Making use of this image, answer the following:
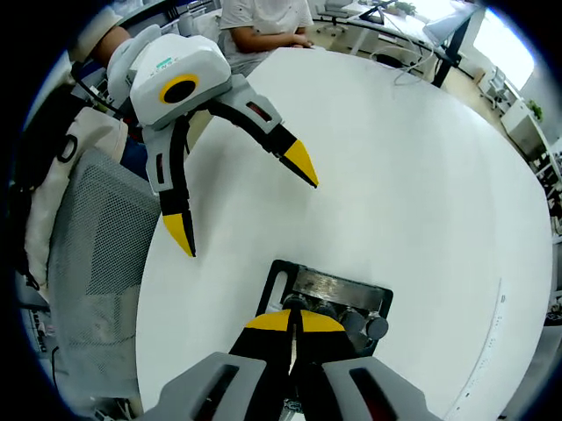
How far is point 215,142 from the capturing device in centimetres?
25.2

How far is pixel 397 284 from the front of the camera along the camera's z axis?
0.597 feet

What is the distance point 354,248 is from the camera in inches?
7.78

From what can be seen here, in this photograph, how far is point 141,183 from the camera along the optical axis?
0.667 ft

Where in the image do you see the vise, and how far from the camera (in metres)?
(338, 288), 0.147 metres

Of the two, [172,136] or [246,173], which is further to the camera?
[246,173]

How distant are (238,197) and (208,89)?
14.1 centimetres

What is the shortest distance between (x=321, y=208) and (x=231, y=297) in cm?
14.7

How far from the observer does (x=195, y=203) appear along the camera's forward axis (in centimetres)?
22.7

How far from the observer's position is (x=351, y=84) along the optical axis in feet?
0.91

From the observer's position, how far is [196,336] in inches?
7.09

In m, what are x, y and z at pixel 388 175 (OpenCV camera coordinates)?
(0.131, -0.063, 0.219)

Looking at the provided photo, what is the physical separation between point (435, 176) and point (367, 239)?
0.527 ft

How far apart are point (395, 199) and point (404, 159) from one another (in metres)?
0.07

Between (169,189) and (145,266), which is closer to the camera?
(169,189)

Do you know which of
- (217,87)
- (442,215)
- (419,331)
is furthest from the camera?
(442,215)

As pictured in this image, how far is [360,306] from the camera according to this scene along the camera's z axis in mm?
141

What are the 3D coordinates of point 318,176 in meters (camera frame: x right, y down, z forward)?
(0.035, -0.057, 0.224)
